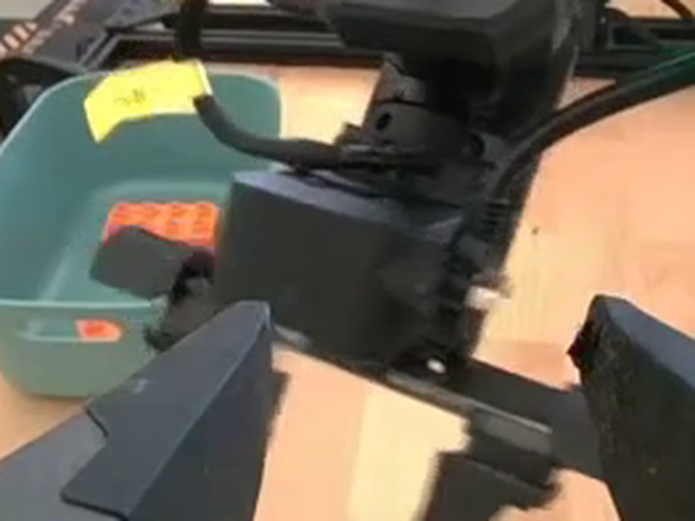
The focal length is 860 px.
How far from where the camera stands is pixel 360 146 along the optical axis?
9.15 inches

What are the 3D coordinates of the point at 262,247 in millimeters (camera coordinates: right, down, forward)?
(-20, -3, 204)

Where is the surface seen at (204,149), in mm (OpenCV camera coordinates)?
(-90, -70, 536)

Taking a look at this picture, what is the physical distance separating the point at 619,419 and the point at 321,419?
0.328 meters

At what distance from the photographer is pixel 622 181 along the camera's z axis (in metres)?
0.548

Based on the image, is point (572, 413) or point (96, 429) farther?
point (572, 413)

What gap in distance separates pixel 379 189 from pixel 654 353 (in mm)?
135

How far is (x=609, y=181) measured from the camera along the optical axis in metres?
0.548

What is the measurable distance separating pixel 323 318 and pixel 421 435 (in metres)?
0.217

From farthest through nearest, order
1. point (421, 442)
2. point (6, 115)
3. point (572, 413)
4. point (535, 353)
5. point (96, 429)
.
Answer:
point (6, 115) → point (535, 353) → point (421, 442) → point (572, 413) → point (96, 429)

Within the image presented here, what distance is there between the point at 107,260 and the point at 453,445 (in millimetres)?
199

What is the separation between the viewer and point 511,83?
0.230m

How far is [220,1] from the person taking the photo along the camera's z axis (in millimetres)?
760

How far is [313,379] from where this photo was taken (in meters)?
0.434

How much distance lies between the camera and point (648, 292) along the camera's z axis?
0.470m

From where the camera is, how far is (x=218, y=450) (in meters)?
0.080

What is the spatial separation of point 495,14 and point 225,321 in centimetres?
11.3

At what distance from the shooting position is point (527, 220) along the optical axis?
0.521 meters

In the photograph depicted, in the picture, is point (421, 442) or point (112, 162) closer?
point (421, 442)

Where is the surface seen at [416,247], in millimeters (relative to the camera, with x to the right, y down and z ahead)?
(15, -3, 192)

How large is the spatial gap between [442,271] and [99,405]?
0.126 meters

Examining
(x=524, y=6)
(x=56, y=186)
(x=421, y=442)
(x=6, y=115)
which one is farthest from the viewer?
(x=6, y=115)
